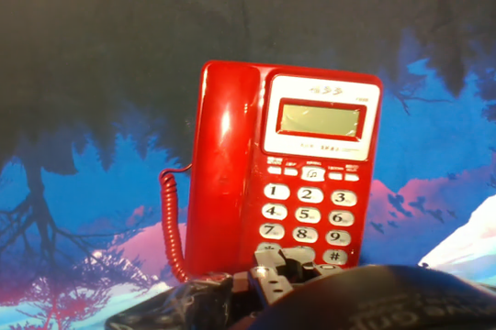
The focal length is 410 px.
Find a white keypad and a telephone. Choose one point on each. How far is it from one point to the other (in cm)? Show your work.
White keypad: pixel (276, 191), depth ≈ 37.6 cm
Telephone: pixel (288, 122), depth ≈ 36.8 cm
Gap in the image plane ≈ 6.2 cm
Depth gap = 37.6 − 36.8 = 0.8 cm
Total distance = √(gap in the image plane² + depth gap²) = √(6.2² + 0.8²) = 6.3 cm
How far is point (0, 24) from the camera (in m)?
0.423
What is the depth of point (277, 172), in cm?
37.4
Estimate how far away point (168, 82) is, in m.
0.424
